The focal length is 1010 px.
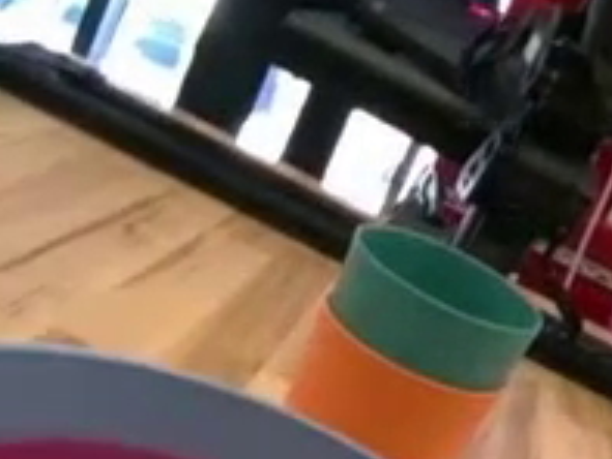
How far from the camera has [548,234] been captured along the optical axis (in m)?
0.737

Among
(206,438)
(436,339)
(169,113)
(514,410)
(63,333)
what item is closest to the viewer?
(206,438)

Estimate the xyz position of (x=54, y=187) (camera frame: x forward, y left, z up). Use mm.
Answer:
(657, 142, 22)

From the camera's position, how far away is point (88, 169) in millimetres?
709

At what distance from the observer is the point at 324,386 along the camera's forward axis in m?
0.388

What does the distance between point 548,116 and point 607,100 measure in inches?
1.67

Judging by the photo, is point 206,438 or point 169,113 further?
point 169,113

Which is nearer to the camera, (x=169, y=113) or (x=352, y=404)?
(x=352, y=404)

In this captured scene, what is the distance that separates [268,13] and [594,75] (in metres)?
0.558

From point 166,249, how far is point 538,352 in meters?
0.290

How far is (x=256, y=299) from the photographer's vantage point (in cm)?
62.1

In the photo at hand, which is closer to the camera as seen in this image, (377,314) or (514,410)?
(377,314)

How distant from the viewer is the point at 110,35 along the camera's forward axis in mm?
3277

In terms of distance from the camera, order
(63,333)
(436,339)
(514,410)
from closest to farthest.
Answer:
(436,339) → (63,333) → (514,410)

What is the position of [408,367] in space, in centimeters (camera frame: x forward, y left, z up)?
(37.3, -3.7, -5.1)

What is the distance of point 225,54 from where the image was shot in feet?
3.890

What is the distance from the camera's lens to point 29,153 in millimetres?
698

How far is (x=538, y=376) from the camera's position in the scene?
715 millimetres

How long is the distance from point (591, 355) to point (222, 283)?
1.006 feet

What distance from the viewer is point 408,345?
1.216ft

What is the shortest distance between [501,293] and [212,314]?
8.10 inches

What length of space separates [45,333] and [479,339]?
0.211 meters

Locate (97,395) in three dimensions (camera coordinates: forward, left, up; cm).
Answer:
(26.2, 4.9, -4.1)
